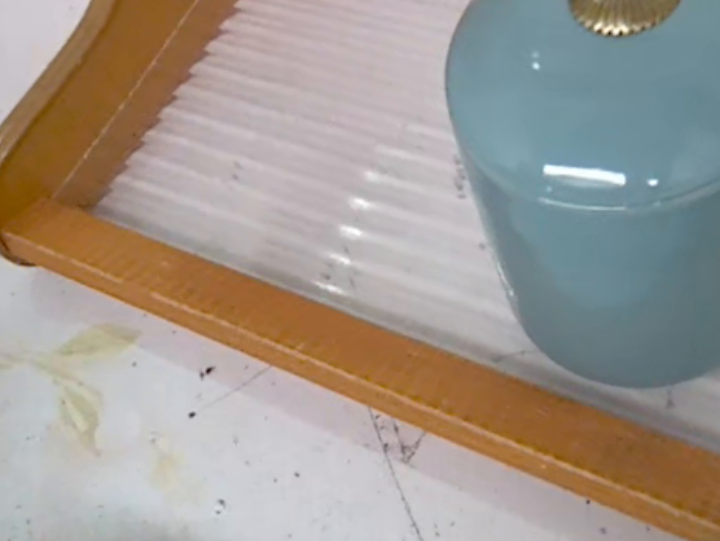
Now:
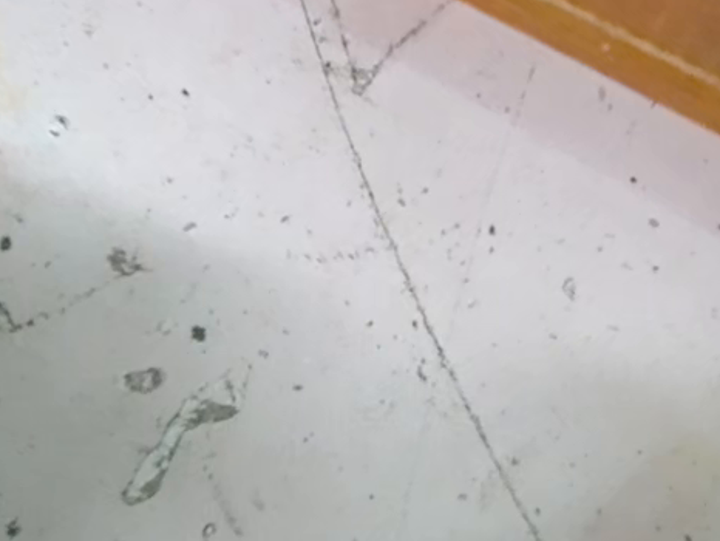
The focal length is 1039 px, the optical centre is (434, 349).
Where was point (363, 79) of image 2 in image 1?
[409, 452]
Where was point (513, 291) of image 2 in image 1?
out of view
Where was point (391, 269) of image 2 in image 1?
out of view
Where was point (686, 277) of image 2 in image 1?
out of view
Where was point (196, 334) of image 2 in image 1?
out of view
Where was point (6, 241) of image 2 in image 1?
out of view
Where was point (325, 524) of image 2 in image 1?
out of view
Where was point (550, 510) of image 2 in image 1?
out of view
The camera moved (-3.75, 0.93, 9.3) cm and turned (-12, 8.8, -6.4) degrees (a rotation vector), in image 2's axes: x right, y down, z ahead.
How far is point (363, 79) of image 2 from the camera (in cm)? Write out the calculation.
In image 1: (409, 452)
Lens distortion: small, but non-square pixels can throw off triangulation
Estimated depth ≈ 18.8 cm
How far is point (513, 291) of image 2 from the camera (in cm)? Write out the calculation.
In image 1: out of view, so can't triangulate
Estimated depth ≈ 17.4 cm
